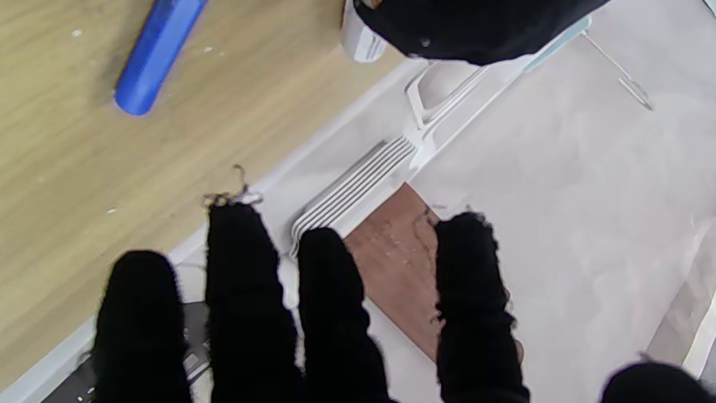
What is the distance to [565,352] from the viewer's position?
698 mm

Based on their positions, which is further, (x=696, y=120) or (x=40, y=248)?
(x=696, y=120)

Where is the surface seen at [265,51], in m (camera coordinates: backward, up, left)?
(-0.273, 0.091, 0.055)

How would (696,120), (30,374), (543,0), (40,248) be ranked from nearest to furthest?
(543,0) → (40,248) → (30,374) → (696,120)

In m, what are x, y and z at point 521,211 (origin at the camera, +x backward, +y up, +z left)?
(-0.740, -0.019, -0.285)

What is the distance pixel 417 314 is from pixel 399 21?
52.2cm

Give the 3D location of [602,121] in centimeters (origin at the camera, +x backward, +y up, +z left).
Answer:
(-82.1, 15.7, -48.0)

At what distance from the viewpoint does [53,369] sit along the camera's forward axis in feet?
1.96

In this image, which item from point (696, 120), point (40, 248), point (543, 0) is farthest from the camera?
point (696, 120)

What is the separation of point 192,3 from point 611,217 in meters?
0.82

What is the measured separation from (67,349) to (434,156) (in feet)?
1.90

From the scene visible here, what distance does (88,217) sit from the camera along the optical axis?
290 millimetres

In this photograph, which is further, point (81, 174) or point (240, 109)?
point (240, 109)

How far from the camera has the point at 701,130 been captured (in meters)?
0.87

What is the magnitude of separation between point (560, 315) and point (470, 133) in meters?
0.35

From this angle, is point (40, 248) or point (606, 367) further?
point (606, 367)

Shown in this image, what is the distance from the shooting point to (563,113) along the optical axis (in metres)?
0.80

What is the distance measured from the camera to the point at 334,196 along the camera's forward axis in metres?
0.65

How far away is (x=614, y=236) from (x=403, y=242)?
16.30 inches

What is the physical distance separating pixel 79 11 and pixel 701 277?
0.99 m

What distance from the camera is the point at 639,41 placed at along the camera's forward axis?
89.0cm

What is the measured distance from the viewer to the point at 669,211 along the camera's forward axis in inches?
31.69

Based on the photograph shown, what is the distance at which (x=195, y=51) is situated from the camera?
21.4cm
